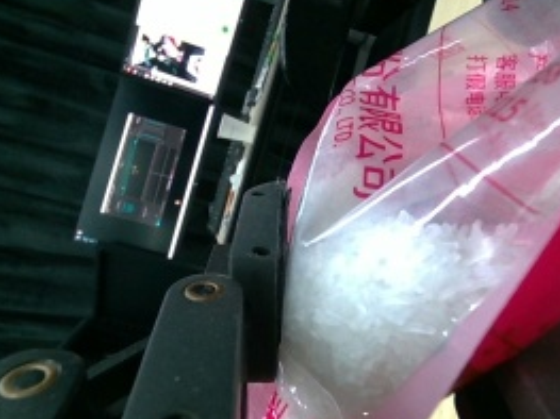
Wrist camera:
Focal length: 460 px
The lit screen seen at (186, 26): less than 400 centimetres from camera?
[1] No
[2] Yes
2
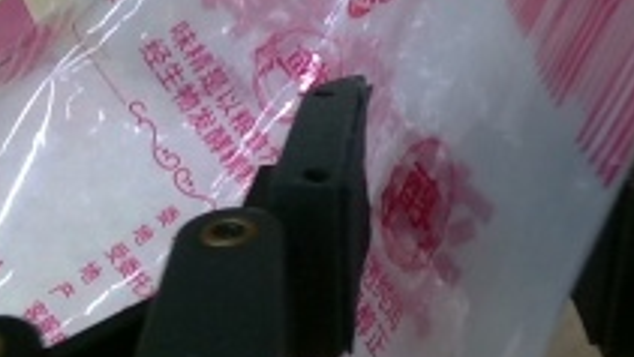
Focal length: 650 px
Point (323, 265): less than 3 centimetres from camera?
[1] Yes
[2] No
2
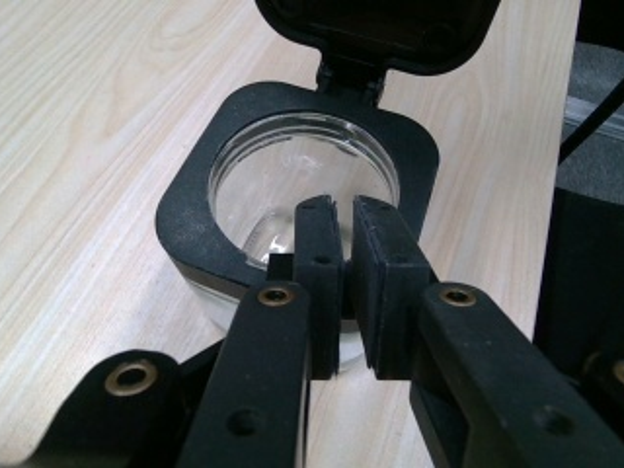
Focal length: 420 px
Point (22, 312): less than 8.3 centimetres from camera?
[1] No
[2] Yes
1
